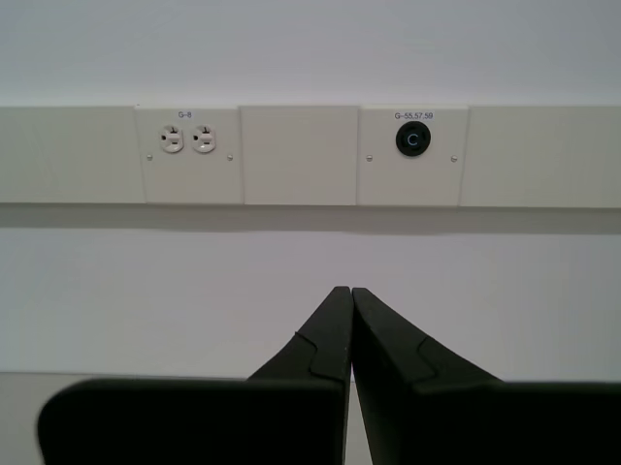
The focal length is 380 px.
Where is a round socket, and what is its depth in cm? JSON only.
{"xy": [412, 135], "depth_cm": 41.9}
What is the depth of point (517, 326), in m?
0.530
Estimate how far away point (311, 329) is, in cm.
7.7
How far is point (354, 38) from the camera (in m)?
0.426
